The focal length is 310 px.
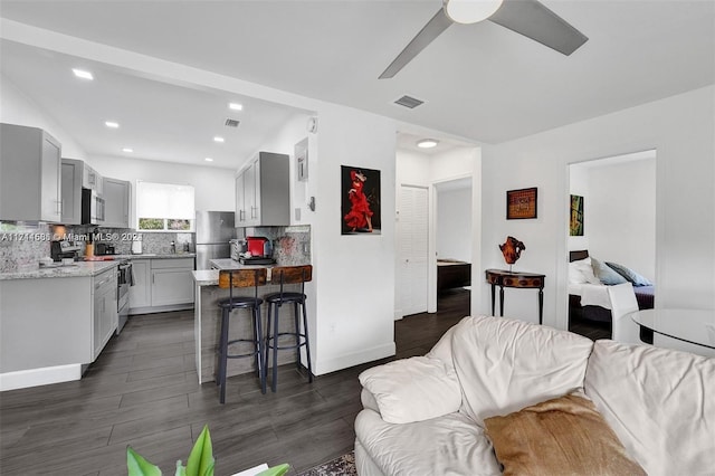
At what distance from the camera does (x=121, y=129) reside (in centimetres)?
414

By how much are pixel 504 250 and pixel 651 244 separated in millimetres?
3329

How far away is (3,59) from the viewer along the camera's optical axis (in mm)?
2539

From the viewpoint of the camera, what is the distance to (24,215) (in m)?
2.77

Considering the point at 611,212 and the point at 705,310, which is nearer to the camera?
the point at 705,310

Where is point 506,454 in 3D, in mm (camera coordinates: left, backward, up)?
(-551, -1162, -798)

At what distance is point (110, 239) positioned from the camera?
5.47 m

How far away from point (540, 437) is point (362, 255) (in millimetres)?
2321

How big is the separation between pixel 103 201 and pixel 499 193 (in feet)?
19.8

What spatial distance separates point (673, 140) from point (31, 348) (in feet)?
19.9

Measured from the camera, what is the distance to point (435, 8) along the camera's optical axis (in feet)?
5.90

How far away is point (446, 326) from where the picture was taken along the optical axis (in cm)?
462

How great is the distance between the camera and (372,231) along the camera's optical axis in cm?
338

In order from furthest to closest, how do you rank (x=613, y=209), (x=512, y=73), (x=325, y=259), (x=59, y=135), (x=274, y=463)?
(x=613, y=209)
(x=59, y=135)
(x=325, y=259)
(x=512, y=73)
(x=274, y=463)

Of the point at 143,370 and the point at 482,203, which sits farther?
the point at 482,203

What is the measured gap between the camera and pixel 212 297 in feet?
9.62

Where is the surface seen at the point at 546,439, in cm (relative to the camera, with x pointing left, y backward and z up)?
(-69, -115, -74)

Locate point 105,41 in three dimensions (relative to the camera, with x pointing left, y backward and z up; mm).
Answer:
(1730, -2162, 1347)

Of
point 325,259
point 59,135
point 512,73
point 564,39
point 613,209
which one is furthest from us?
point 613,209

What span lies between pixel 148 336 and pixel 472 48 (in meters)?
4.82

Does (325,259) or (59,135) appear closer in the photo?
(325,259)

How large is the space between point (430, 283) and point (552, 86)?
3474mm

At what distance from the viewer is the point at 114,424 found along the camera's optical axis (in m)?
2.25
